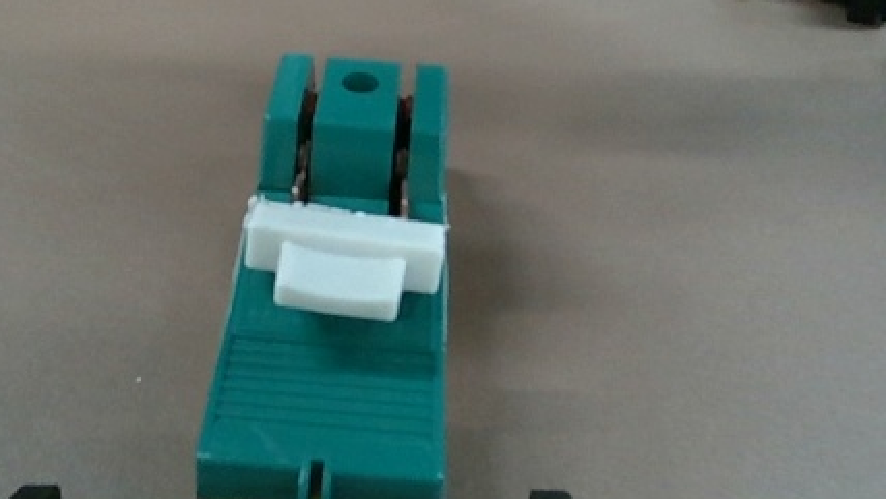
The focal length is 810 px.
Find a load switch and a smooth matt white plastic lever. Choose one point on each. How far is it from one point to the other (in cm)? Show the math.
Load switch: at (330, 350), depth ≈ 15.5 cm
Smooth matt white plastic lever: at (344, 255), depth ≈ 15.6 cm
Difference in the image plane ≈ 1.9 cm
Depth difference = 15.6 − 15.5 = 0.1 cm
Total distance = √(difference in the image plane² + depth difference²) = √(1.9² + 0.1²) = 1.9 cm
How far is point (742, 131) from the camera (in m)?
0.262
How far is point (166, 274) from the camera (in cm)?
20.8
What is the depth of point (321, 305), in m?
0.150
